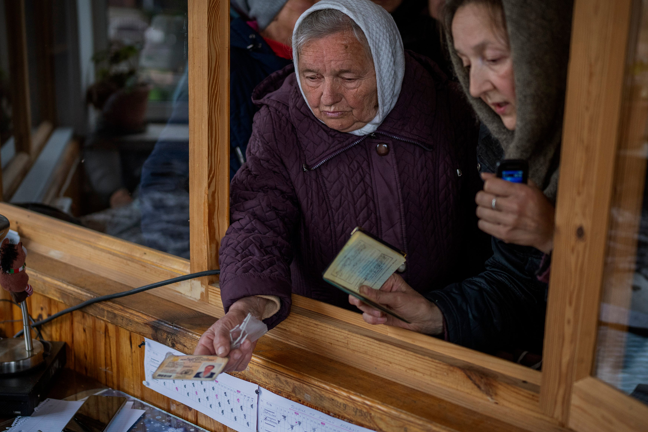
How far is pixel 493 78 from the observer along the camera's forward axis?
1.23 m

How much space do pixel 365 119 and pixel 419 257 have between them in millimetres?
364

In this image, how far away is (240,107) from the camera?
7.22 ft

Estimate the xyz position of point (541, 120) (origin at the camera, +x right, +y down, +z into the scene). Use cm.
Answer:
(37, -16, 117)

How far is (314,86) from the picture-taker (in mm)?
1580

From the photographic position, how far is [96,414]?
1.72 meters

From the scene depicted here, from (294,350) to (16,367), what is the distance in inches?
30.9

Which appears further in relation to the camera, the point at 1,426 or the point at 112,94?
the point at 112,94

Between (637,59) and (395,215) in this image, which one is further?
(395,215)

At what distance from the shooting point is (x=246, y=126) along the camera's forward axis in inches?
85.9

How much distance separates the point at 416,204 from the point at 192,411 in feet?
2.54

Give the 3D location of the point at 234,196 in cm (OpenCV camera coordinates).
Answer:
(-22, -5, 169)

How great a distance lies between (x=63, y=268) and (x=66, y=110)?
113 inches

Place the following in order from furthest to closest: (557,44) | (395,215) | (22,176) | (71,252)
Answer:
(22,176), (71,252), (395,215), (557,44)

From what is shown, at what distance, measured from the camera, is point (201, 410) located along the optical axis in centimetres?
169

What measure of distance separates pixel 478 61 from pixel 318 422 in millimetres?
818

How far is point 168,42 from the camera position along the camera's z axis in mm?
4899

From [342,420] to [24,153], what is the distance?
2.76 meters

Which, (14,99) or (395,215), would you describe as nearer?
(395,215)

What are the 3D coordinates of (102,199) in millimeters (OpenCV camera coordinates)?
(-1096, -79, 3371)

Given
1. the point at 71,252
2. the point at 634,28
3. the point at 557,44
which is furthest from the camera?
the point at 71,252

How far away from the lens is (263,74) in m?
2.30

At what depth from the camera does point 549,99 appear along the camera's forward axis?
1169 millimetres
